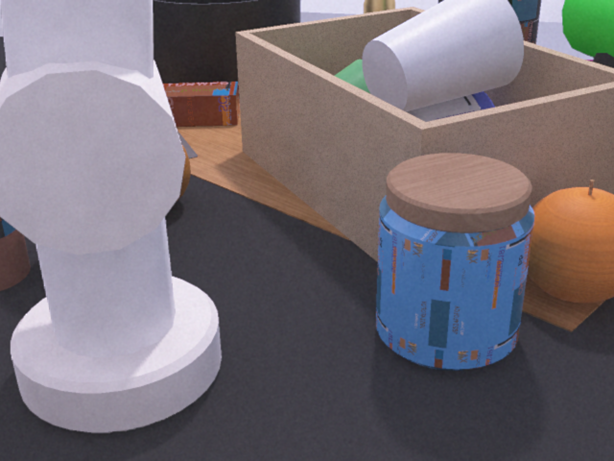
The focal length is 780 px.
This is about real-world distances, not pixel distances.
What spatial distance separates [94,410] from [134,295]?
0.065m

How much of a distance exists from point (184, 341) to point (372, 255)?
0.639ft

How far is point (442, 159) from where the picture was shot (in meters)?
0.479

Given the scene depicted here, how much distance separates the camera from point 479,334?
1.483ft

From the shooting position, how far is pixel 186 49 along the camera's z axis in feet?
2.941

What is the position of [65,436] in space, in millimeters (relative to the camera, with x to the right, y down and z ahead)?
(-133, 113, 423)

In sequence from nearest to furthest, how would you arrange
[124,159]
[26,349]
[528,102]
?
[124,159] → [26,349] → [528,102]

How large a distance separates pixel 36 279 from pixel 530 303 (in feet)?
1.164

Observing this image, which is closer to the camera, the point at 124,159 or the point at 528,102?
the point at 124,159

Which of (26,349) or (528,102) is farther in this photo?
(528,102)

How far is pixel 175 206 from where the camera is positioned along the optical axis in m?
0.675

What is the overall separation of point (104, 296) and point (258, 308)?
0.144 metres

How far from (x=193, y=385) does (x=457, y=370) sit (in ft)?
0.516

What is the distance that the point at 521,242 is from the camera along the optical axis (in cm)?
43.7

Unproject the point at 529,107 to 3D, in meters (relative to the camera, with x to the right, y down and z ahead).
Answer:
(0.149, -0.083, 0.527)

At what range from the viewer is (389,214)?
0.452 meters

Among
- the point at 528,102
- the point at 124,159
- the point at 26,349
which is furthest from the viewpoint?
the point at 528,102

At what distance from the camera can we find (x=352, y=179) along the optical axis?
588mm

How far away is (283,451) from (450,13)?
0.376m

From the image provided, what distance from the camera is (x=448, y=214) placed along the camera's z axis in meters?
0.420

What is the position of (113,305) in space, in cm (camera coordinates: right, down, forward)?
(-10.4, 4.1, 41.5)

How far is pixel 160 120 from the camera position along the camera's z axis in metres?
0.359
